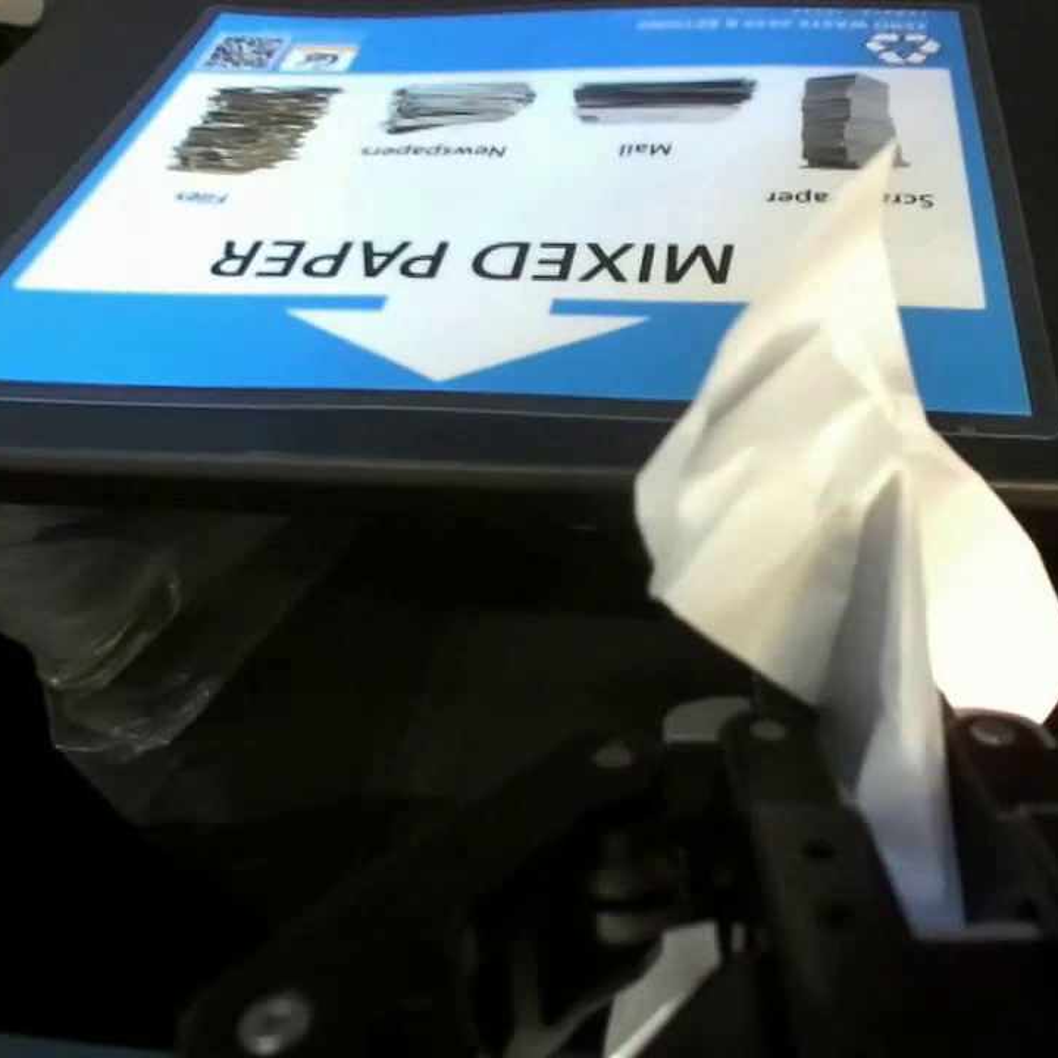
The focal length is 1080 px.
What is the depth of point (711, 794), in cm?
12.0
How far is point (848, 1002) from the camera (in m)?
0.08
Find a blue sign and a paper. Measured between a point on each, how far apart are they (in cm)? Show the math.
Blue sign: at (434, 210), depth ≈ 31.8 cm
Paper: at (845, 556), depth ≈ 14.9 cm
Gap in the image plane ≈ 13.1 cm
Depth gap = 31.8 - 14.9 = 16.9 cm
Straight-line distance = √(gap in the image plane² + depth gap²) = √(13.1² + 16.9²) = 21.4 cm
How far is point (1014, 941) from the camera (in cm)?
9.6
